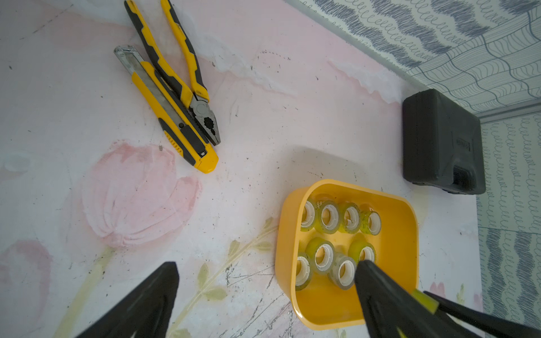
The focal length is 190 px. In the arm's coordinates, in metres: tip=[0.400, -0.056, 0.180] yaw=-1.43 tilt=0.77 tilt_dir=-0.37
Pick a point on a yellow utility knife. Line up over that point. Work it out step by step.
Yellow utility knife: pixel (184, 135)
Spot straight below the gripper: (212, 230)
Gap right in the picture ≈ -0.040 m
Gap up in the picture ≈ 0.104 m
Picture right, in the arm's axes = (cos(yaw), sin(yaw)) = (cos(-1.43), sin(-1.43)) = (0.140, -0.990)
Picture up, in the arm's axes = (-sin(yaw), cos(yaw)) = (0.990, 0.140)
Move = gap right × picture right + gap up × picture up = -0.040 × (0.140, -0.990) + 0.104 × (0.990, 0.140) = (0.097, 0.054) m
Goal = tip + move = (0.400, -0.056) + (0.097, 0.054) = (0.497, -0.002) m
Length of the move = √(0.097² + 0.054²) = 0.111 m
Already lined up (within 0.02 m)? 0.111 ≥ 0.02, so no
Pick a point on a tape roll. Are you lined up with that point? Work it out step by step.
Tape roll: pixel (320, 259)
Spot straight below the gripper: (212, 230)
Gap right in the picture ≈ 0.166 m
Gap up in the picture ≈ -0.052 m
Picture right, in the arm's axes = (cos(yaw), sin(yaw)) = (cos(-1.43), sin(-1.43)) = (0.140, -0.990)
Picture up, in the arm's axes = (-sin(yaw), cos(yaw)) = (0.990, 0.140)
Move = gap right × picture right + gap up × picture up = 0.166 × (0.140, -0.990) + (-0.052) × (0.990, 0.140) = (-0.028, -0.172) m
Goal = tip + move = (0.400, -0.056) + (-0.028, -0.172) = (0.372, -0.228) m
Length of the move = √((-0.028)² + (-0.172)²) = 0.174 m
Lined up (within 0.02 m)? 0.174 ≥ 0.02, so no
